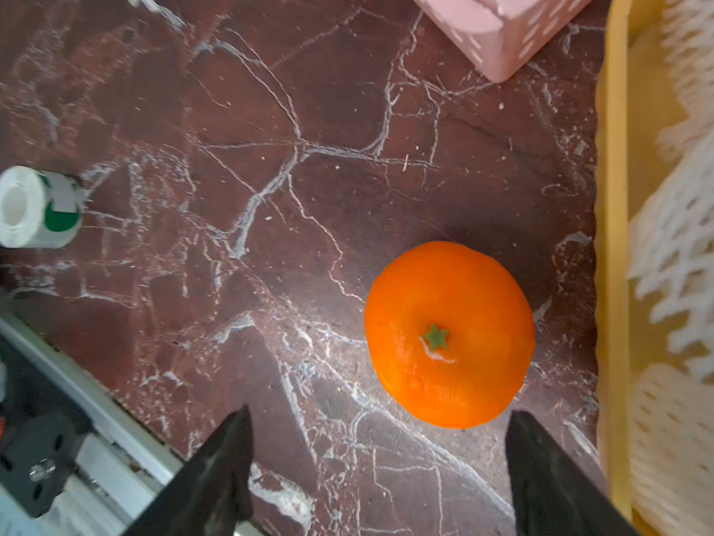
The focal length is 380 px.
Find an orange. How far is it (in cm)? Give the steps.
Pixel: (449, 319)
Endpoints: (367, 301), (527, 368)
Span in the image = sqrt((527 - 367)^2 + (368 - 301)^2) = 173 px
Physical span ≈ 7.2 cm
Distance = focal length * physical span / span in the image = 380 * 7.2 / 173 = 15.8 cm
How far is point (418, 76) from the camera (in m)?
0.219
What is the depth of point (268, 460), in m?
0.226
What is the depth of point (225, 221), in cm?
24.8
